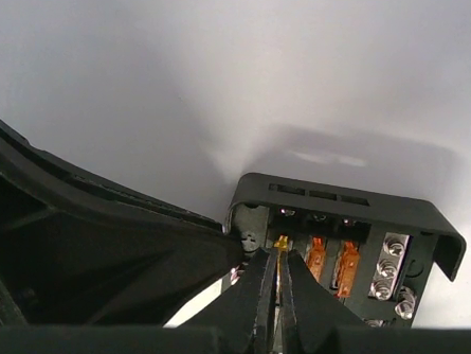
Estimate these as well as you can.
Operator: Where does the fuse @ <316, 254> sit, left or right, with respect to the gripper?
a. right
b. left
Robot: a
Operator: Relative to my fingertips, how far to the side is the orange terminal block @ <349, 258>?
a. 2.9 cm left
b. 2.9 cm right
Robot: b
